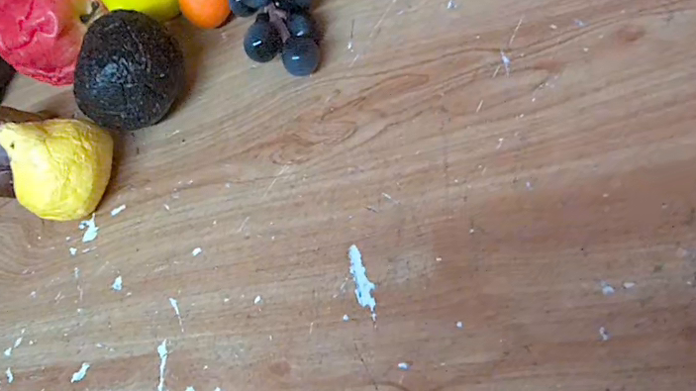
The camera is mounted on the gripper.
To move the dark avocado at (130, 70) closer to the middle of the picture, which way would it have to go, left or right? Right.
To tow the dark avocado closer to the centre of the photo, which side of it should the rope be tied to, left or right? Right.
